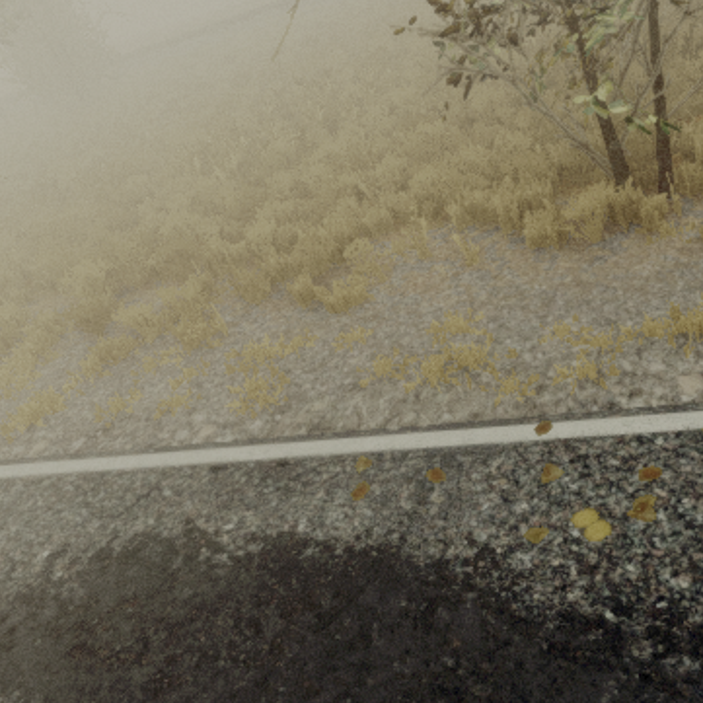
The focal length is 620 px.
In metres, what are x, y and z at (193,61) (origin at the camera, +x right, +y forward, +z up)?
(-6.40, 25.33, 11.97)

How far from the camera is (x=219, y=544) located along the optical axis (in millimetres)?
4426

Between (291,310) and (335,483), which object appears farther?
(291,310)

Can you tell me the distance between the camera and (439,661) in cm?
322

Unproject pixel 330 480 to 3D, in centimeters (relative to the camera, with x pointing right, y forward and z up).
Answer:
(-13, 454, -89)

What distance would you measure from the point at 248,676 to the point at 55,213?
34.5ft

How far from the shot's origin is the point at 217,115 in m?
13.7

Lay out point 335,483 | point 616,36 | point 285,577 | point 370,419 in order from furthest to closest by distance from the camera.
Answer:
point 616,36 → point 370,419 → point 335,483 → point 285,577

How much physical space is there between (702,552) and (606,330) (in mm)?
2173

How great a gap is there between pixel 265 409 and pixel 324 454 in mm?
1137

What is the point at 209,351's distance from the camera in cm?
693

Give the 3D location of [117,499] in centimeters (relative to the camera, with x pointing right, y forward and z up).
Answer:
(-183, 524, -115)

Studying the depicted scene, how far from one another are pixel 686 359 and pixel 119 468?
4.66 meters

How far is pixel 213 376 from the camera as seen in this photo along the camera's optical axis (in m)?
6.50

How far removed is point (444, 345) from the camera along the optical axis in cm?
553

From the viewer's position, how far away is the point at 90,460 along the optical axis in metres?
5.86

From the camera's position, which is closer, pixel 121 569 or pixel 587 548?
pixel 587 548

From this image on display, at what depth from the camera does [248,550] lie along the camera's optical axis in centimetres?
429

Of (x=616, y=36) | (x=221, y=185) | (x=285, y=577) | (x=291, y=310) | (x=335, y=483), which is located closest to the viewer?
(x=285, y=577)

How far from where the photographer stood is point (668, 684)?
9.00 feet

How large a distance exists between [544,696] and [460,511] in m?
1.17

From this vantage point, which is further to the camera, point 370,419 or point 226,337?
point 226,337

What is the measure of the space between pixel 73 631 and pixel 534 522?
9.84 ft
